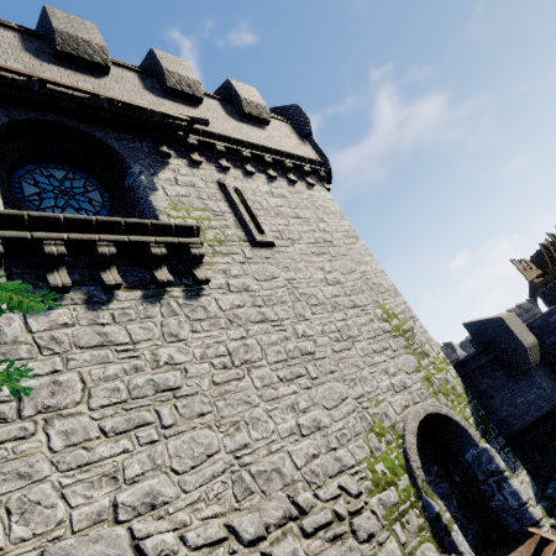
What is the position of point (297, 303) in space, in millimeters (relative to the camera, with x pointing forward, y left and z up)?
(10193, -520, -660)

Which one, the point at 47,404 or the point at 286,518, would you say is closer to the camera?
the point at 47,404

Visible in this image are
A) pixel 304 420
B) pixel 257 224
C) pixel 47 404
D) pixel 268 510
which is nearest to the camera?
pixel 47 404

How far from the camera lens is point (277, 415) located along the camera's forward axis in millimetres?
7650

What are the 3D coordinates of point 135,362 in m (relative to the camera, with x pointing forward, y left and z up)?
(6.86, 2.40, -1.44)

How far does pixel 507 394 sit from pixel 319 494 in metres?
8.32

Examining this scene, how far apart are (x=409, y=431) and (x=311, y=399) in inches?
107

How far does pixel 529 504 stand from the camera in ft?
31.4

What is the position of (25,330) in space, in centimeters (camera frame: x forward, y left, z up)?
(628, 383, -80)

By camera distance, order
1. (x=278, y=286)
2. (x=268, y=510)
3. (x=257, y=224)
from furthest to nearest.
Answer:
(x=257, y=224) > (x=278, y=286) > (x=268, y=510)

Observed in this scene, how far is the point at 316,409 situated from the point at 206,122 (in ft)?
25.5

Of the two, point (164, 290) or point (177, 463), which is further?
point (164, 290)

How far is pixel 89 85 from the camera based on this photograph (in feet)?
35.3

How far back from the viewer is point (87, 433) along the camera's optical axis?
19.0ft

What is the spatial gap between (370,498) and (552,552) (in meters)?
4.97

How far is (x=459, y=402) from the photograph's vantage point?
11243 millimetres

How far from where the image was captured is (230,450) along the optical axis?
6712 millimetres

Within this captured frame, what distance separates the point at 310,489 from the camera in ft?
23.0

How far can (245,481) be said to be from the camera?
6499 mm

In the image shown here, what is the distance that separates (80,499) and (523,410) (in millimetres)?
12171

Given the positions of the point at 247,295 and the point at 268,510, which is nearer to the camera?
the point at 268,510

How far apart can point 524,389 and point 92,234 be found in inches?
507

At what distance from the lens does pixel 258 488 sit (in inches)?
257
